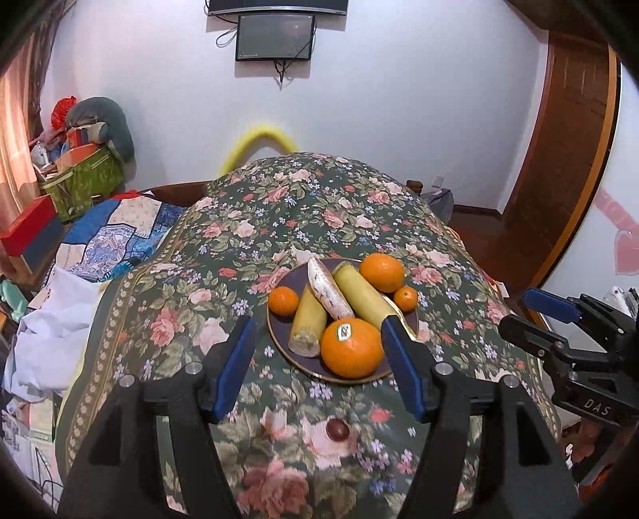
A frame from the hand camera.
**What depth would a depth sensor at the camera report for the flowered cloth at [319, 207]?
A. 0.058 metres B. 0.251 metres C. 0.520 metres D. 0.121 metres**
C

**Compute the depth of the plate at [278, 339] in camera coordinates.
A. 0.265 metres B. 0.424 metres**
A

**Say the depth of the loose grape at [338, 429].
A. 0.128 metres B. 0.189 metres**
B

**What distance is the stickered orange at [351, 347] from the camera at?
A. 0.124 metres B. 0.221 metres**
B

